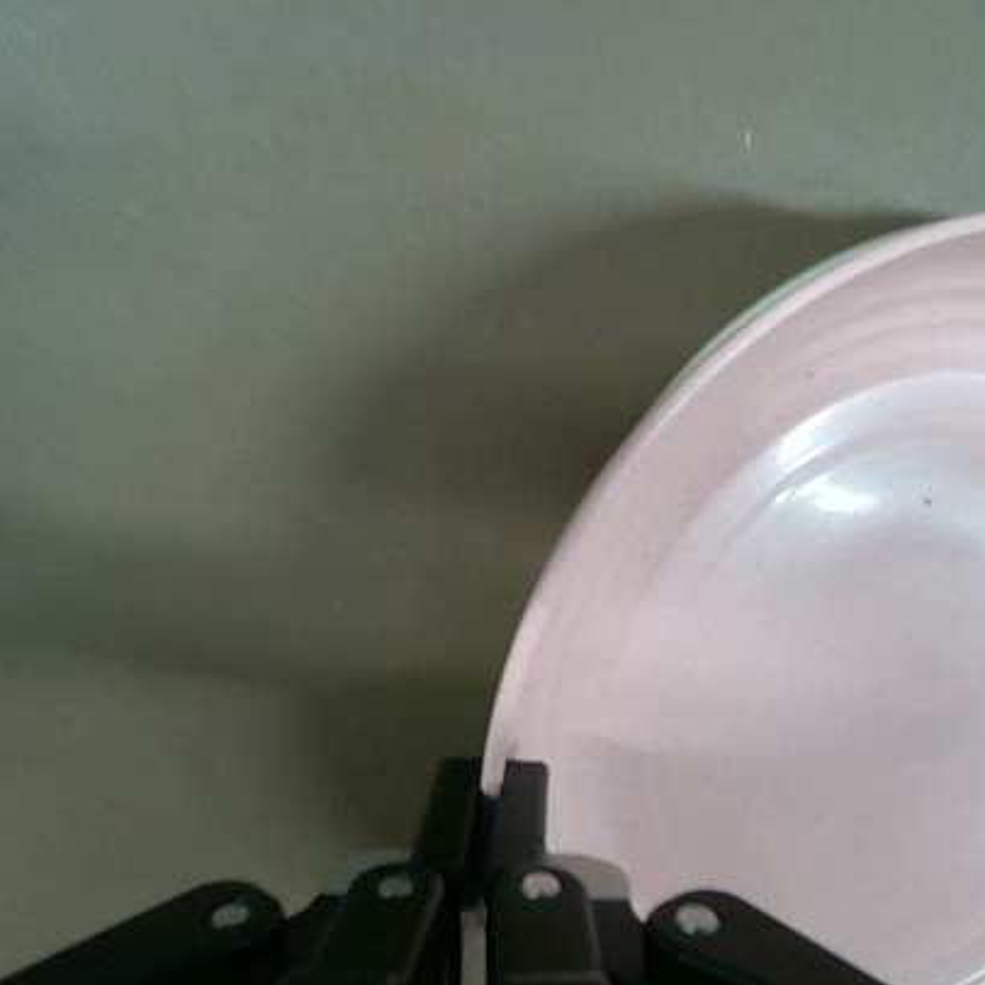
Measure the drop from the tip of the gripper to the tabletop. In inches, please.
2.5 inches
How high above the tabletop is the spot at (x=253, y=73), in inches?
0.0 inches
